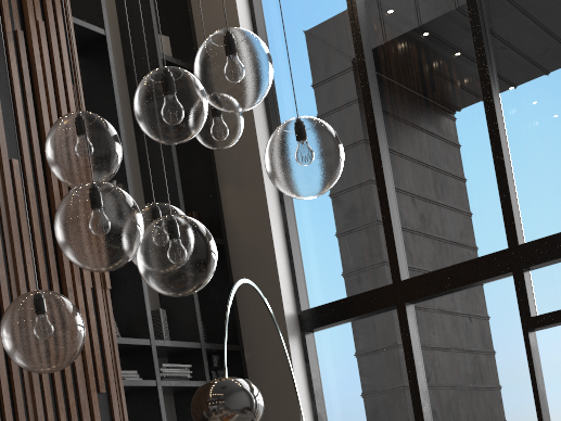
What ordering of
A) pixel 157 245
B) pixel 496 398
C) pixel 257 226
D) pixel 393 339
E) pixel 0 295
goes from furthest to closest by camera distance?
pixel 257 226 → pixel 393 339 → pixel 496 398 → pixel 0 295 → pixel 157 245

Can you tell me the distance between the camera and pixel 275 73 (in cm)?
768

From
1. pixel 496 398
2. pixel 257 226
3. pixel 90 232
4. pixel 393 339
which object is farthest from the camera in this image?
pixel 257 226

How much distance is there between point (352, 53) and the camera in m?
7.28

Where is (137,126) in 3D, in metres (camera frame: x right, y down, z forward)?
(-1.07, -0.60, 7.43)

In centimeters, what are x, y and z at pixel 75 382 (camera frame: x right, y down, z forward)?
(-121, 99, 551)

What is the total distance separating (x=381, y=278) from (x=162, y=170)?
1790mm

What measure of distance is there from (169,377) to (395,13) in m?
2.96

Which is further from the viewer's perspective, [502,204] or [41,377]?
[502,204]

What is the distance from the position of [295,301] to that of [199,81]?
472cm

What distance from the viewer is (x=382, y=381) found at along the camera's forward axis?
6.68m

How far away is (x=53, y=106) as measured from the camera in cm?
609

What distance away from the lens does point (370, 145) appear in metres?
6.93

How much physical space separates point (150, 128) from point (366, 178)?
466 cm

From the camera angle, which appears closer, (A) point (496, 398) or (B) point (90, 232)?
(B) point (90, 232)

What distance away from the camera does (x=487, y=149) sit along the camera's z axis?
6.51 m

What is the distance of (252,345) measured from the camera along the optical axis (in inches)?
279

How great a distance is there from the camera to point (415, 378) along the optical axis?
21.0ft

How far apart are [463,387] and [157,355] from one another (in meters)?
2.16

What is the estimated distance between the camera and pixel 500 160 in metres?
6.32

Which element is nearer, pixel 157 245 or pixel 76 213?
pixel 76 213

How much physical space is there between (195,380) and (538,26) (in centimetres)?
321

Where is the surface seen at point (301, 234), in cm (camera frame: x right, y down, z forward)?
(15, 19, 731)
